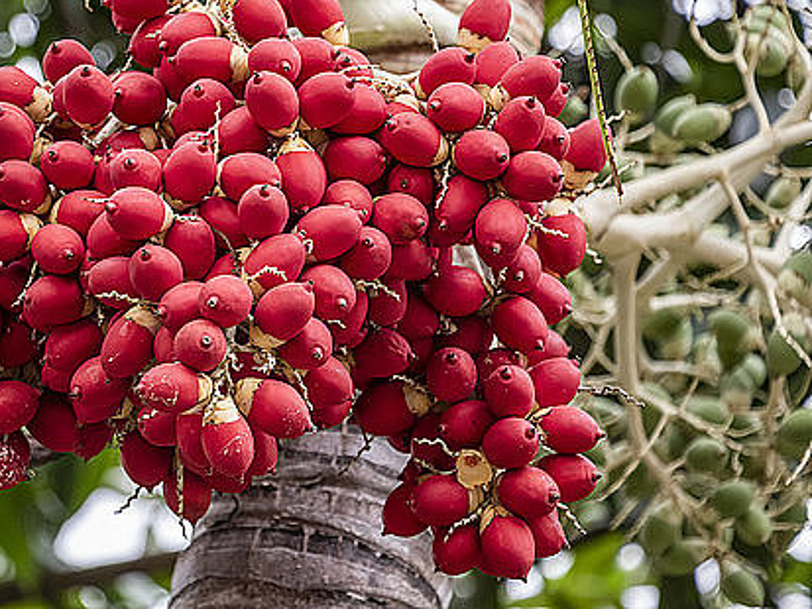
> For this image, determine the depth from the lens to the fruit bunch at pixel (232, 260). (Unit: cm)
95.5 centimetres
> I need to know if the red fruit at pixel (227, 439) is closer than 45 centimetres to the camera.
no
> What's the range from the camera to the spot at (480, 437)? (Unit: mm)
1009 millimetres
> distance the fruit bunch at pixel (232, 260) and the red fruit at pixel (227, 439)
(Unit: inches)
3.3 inches
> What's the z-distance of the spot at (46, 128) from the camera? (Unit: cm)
104.3 centimetres
